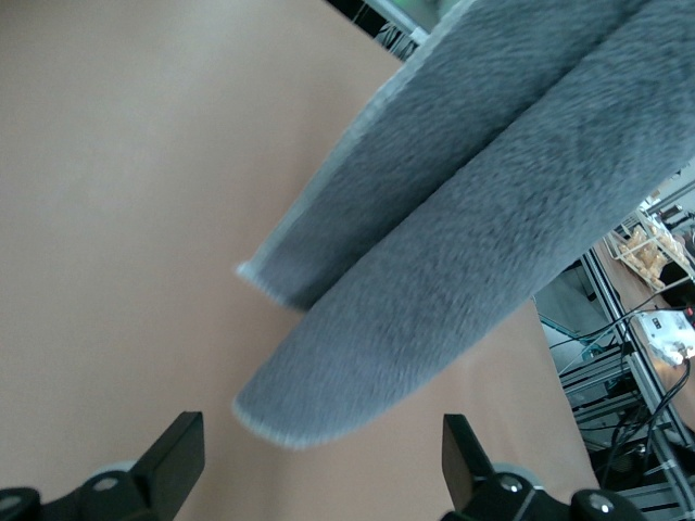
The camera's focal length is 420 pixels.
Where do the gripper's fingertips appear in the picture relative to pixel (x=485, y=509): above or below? Above
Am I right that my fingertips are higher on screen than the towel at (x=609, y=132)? No
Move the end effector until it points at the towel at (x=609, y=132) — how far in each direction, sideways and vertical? Right: 0.085 m and up: 0.104 m
